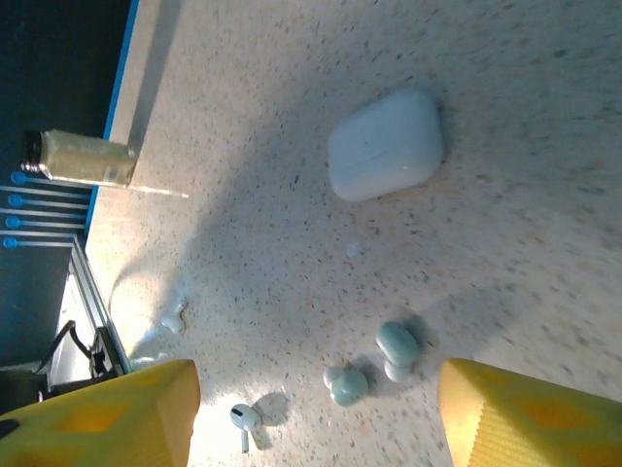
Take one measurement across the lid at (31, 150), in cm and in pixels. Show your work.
True size ≈ 4.2 cm
Endpoints: (31, 171), (32, 130)
Apparent size = √((32 − 31)² + (171 − 130)²) = 41 px
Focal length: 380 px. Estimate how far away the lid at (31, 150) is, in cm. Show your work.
Distance = focal length × true size ÷ apparent size = 380 × 4.2 ÷ 41 = 38.9 cm
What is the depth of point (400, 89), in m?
0.190
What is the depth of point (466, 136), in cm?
16.5
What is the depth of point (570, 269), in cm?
13.5
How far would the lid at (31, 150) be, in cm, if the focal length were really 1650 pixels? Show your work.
Distance = focal length × true size ÷ apparent size = 1650 × 4.2 ÷ 41 = 169.0 cm
